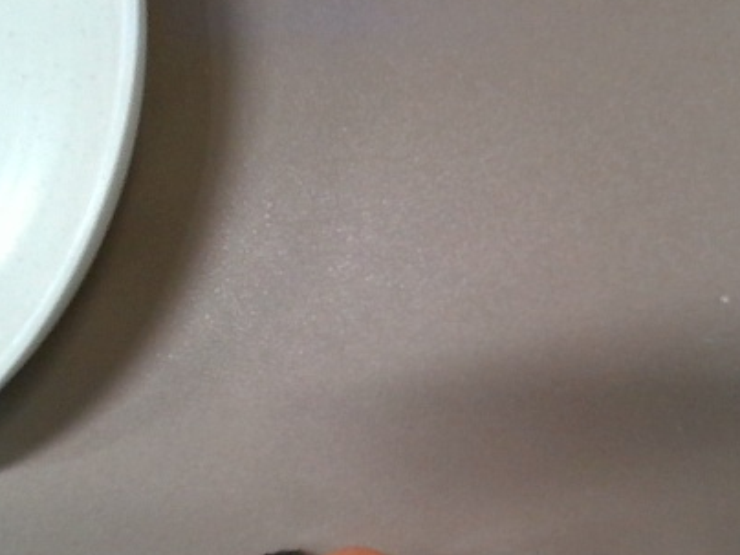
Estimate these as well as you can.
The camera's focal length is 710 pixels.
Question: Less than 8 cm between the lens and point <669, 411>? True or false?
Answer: False.

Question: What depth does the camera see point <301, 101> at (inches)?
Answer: 6.5

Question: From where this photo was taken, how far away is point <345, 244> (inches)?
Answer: 6.3

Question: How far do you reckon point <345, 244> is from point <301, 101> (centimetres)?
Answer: 3.4

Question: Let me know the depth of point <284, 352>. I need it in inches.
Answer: 6.3

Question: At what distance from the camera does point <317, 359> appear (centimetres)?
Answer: 15.8

